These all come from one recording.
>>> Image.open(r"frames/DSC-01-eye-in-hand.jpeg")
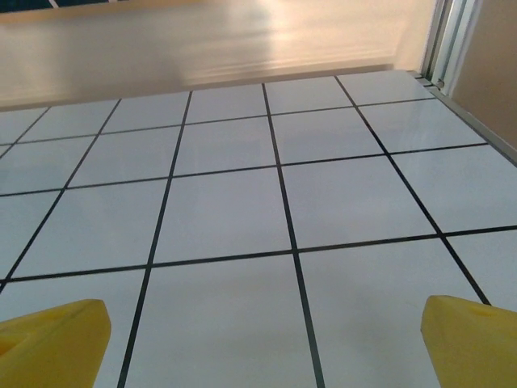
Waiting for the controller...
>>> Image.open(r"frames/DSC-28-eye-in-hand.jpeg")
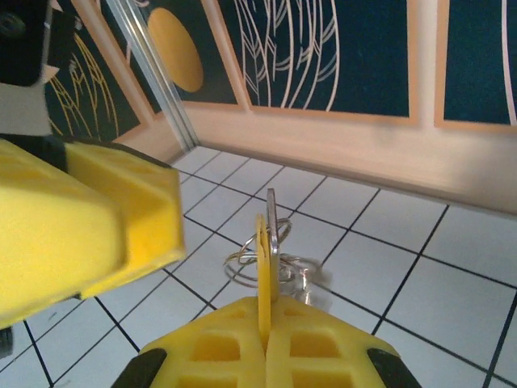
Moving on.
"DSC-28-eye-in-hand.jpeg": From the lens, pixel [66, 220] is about 66 millimetres away.
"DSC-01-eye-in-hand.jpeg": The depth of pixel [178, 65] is 449 millimetres.
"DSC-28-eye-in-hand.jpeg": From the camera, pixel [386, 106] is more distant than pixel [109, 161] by 335 millimetres.
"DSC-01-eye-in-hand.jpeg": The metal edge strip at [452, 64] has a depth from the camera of 441 millimetres.
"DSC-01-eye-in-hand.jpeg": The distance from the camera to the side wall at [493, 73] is 379 millimetres.
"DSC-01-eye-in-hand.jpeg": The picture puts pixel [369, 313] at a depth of 179 millimetres.
